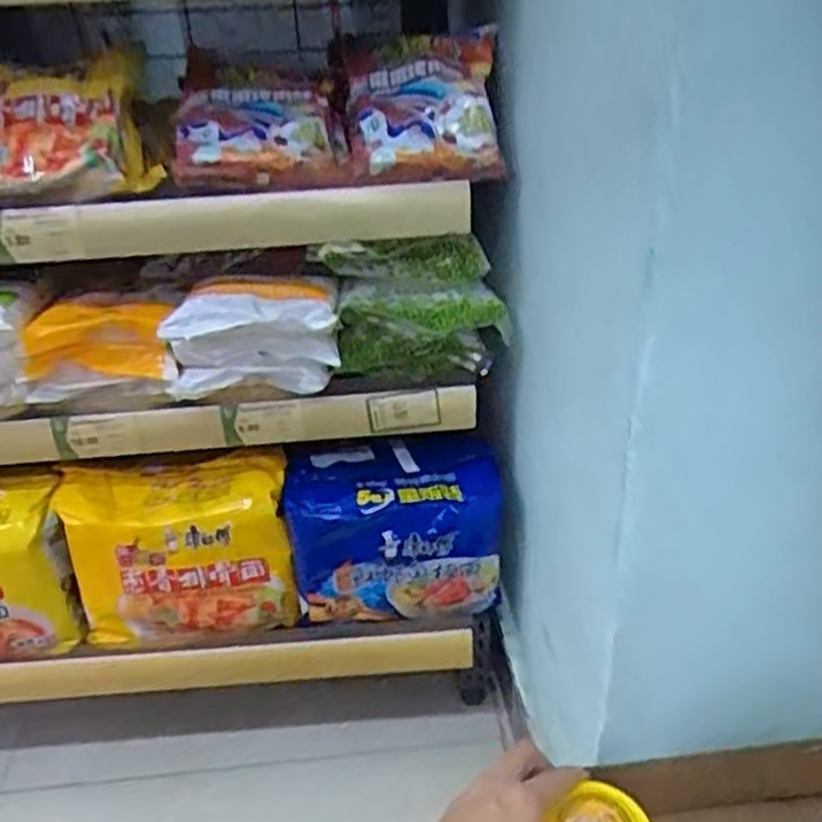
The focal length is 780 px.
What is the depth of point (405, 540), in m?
0.695
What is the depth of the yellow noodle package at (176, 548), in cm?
73.5
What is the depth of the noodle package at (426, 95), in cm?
63.1
